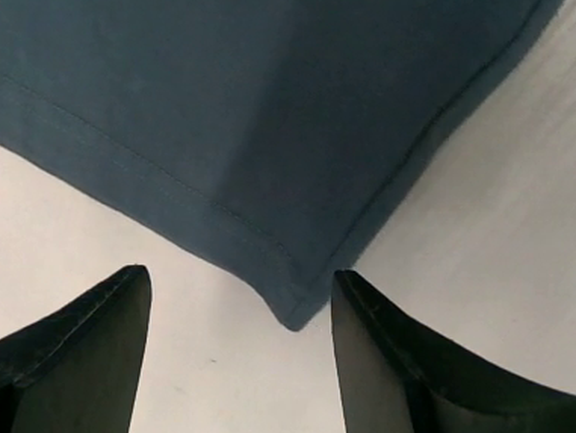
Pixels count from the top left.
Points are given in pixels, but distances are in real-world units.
<question>Now find how far the point at (356, 84) is from the point at (369, 2).</question>
<answer>Roughly 2.1 cm.</answer>
<question>Using depth, how far is the point at (171, 318) from the point at (186, 38)?</question>
<answer>Roughly 10.1 cm.</answer>
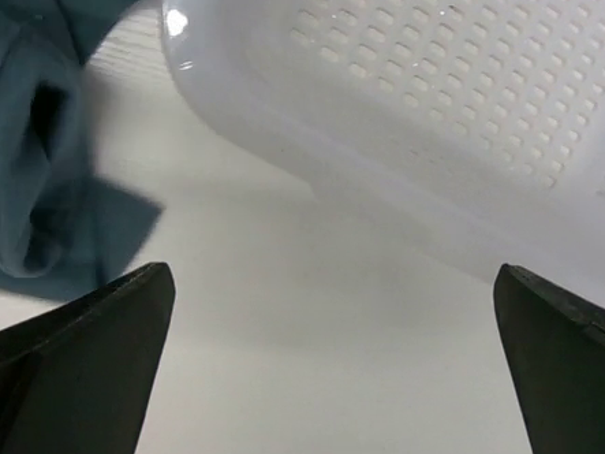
<question>Now find how far the point at (18, 166) is from the point at (357, 223).</question>
<answer>Roughly 15.4 cm.</answer>
<question>Using depth, how far is the point at (210, 178) from the point at (161, 406)?</question>
<answer>Roughly 12.0 cm.</answer>
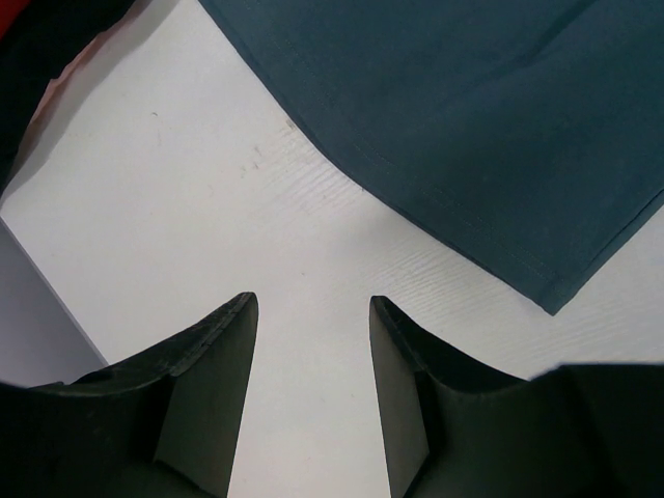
<question>Now find how far the point at (279, 279) is from the point at (517, 73).</question>
<answer>Roughly 19.4 cm.</answer>
<question>Using depth, how far is the point at (509, 195) from the point at (376, 426)?</question>
<answer>Roughly 19.4 cm.</answer>
